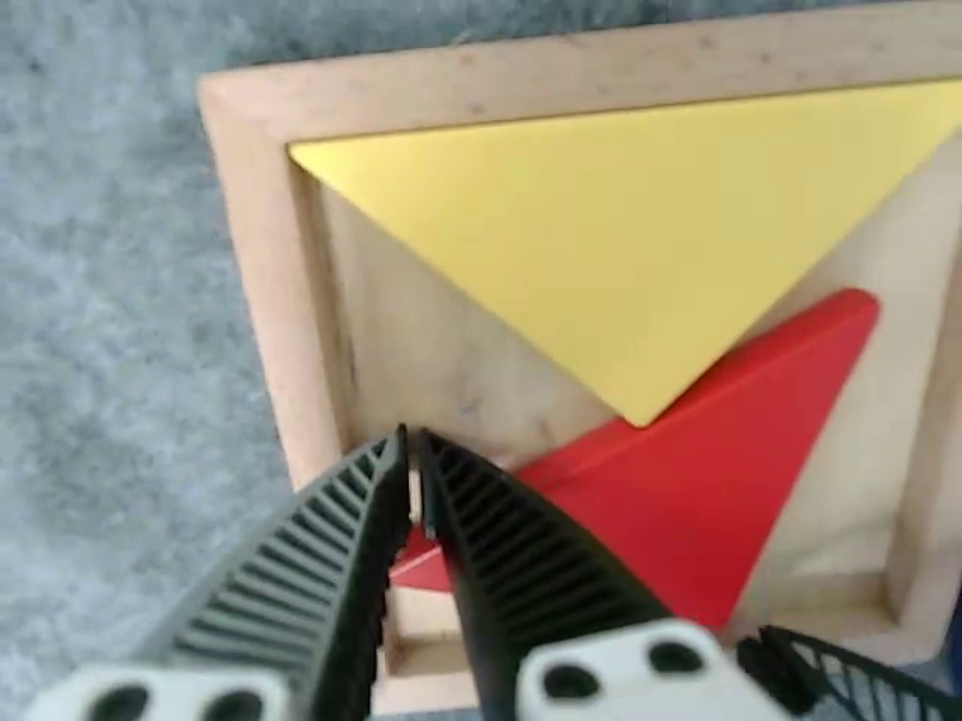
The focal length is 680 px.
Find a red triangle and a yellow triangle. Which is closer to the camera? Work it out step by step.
Red triangle: at (683, 494), depth ≈ 11.9 cm
Yellow triangle: at (633, 236), depth ≈ 9.7 cm
Compare the depths: 9.7 < 11.9
Answer: yellow triangle
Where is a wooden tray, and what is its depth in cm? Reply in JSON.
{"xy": [372, 344], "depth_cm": 11.1}
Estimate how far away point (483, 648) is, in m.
0.082
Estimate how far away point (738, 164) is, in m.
0.093
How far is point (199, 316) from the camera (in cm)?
10.9
